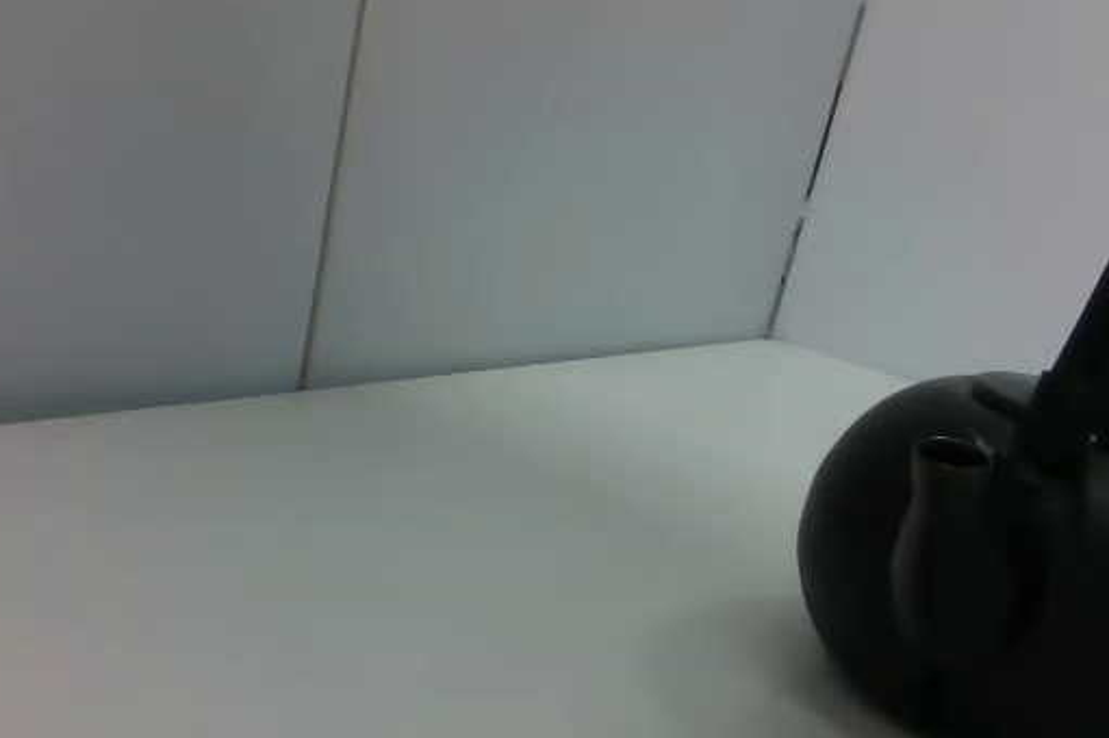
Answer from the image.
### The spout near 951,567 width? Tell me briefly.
About 2 centimetres across.

